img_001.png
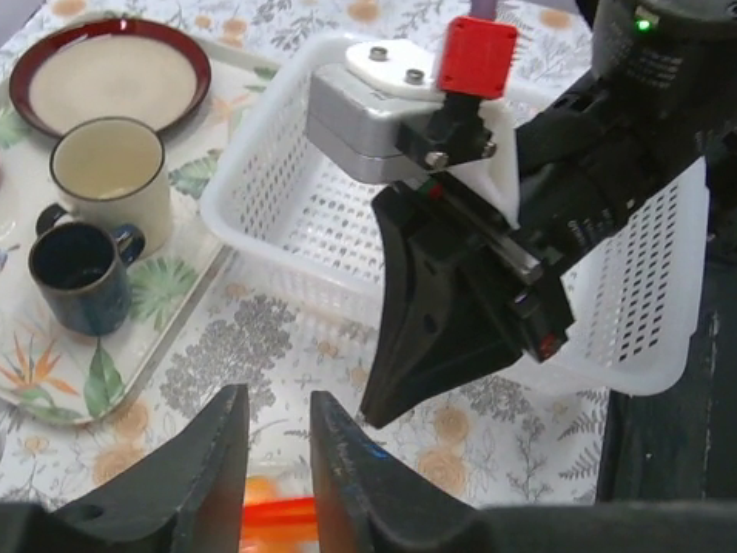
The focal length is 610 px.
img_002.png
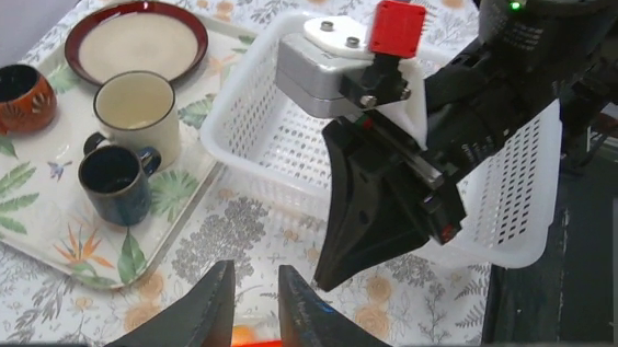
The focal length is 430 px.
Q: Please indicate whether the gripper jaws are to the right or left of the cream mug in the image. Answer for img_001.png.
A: right
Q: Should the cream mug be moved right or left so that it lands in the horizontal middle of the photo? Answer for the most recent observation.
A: right
